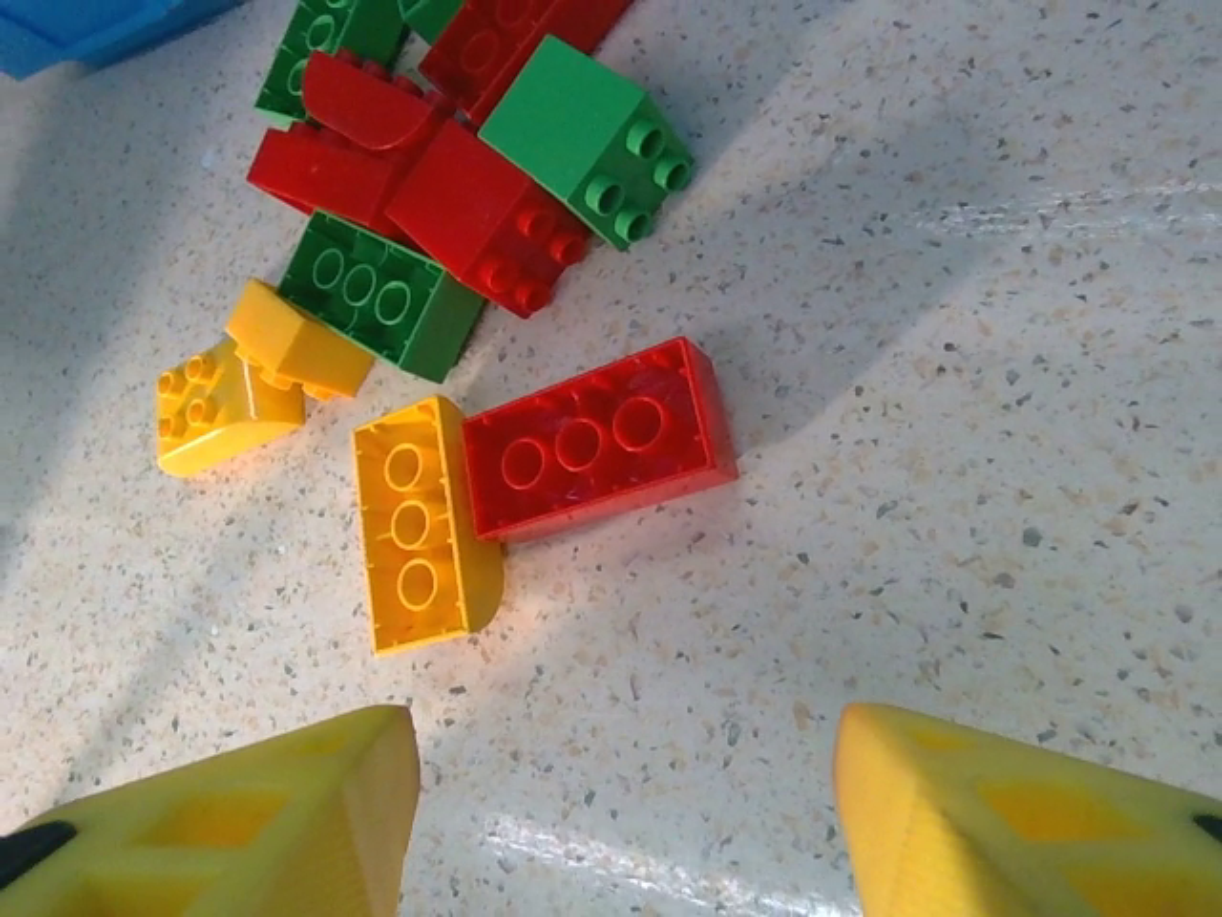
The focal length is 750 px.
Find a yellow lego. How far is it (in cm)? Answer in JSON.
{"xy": [434, 577], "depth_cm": 19.5}
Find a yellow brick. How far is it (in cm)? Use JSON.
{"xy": [218, 411], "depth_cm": 25.2}
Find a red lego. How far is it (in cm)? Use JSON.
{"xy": [631, 434], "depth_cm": 17.4}
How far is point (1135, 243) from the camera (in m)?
0.151
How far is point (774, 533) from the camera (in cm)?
17.5
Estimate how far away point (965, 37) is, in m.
0.173
